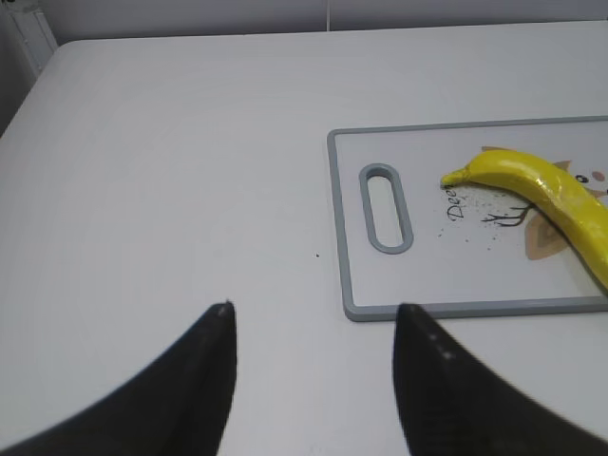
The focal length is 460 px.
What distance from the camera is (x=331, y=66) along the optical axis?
602 mm

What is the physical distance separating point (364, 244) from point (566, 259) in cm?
16.7

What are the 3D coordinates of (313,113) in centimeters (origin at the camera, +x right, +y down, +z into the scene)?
(0.9, -11.8, 54.3)

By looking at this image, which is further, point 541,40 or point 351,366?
point 541,40

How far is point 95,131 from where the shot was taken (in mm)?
542

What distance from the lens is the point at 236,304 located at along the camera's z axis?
0.385 m

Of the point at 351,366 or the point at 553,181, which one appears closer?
the point at 351,366

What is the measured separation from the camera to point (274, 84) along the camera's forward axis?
58.6 centimetres

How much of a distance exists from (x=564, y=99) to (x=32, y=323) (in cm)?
58.1

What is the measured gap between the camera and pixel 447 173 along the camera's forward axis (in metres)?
0.465

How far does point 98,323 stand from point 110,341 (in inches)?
0.86

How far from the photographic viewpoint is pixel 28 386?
35.0 centimetres

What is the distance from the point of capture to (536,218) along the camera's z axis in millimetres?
420

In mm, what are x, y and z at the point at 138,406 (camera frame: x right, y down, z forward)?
(-26, 30, 73)

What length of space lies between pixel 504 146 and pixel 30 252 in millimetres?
473

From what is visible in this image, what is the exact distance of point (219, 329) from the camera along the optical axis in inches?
3.97

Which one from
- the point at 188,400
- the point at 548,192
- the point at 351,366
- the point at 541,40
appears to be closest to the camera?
the point at 188,400
